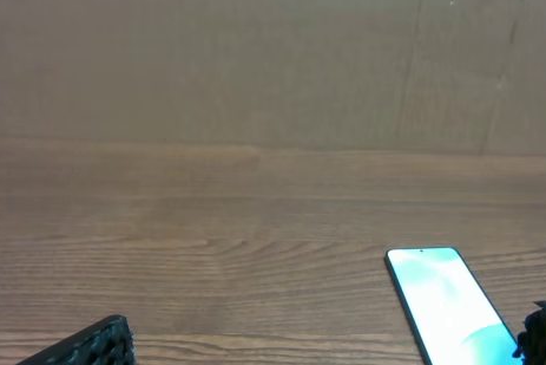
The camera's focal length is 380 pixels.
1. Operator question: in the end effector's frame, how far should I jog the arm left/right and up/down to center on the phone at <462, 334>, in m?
0.11m to the right, then 0.15m down
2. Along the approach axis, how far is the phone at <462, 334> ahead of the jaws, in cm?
about 15cm
